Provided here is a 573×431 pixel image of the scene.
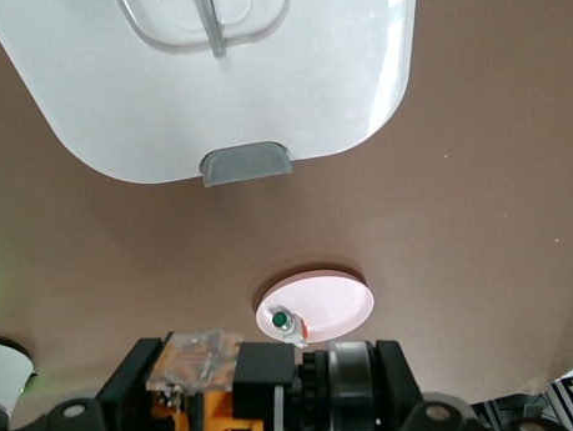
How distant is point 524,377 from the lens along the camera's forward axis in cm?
111.9

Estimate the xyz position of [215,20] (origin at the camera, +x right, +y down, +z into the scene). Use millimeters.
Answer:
(-40, -108, 265)

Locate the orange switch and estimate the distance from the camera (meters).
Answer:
[207,425], 0.128 meters

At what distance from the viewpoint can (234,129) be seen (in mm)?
320

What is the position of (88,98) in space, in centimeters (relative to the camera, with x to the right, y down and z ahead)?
(-11.9, -7.1, 29.0)

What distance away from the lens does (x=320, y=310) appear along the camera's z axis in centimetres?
77.1

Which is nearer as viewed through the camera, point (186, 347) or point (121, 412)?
point (121, 412)

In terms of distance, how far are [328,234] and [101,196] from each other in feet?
0.947

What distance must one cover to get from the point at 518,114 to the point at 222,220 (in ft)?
1.219

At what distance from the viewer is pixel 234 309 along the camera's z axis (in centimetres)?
75.7

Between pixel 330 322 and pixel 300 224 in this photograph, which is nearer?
pixel 300 224

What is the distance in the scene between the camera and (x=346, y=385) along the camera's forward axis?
133 millimetres

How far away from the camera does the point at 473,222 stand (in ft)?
2.207

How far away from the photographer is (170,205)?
1.896 feet

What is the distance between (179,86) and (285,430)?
221 mm

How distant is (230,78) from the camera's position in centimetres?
29.2

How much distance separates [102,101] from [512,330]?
893 millimetres
